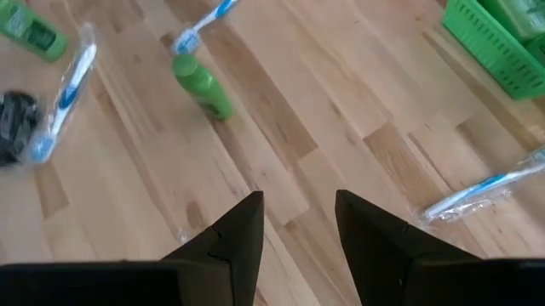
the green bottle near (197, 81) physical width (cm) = 2.6
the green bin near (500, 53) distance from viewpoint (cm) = 27.9
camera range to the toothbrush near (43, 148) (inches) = 12.3
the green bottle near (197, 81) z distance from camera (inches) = 9.3
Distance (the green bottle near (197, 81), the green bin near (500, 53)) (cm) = 30.2
